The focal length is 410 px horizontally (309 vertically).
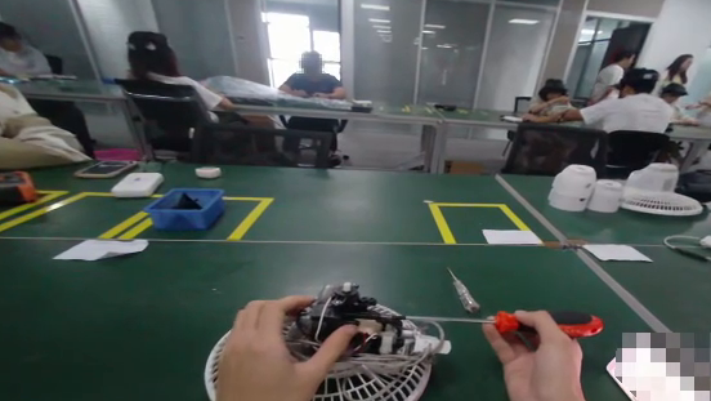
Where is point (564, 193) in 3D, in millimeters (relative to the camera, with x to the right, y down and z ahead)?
(526, -27, 962)

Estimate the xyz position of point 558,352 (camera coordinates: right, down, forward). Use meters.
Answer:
(0.163, 0.163, 0.289)

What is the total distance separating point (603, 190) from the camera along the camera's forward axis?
93.9 cm

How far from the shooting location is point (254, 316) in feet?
1.109

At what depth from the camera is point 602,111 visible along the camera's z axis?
8.561 ft

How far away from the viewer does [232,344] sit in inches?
12.94

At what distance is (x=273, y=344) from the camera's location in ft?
1.032

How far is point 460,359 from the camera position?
41.7 cm

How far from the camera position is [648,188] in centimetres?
93.0

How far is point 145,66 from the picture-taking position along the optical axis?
108.09 inches

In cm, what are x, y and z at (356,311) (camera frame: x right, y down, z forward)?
(0.1, 13.3, 35.8)

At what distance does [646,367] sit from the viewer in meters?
0.342
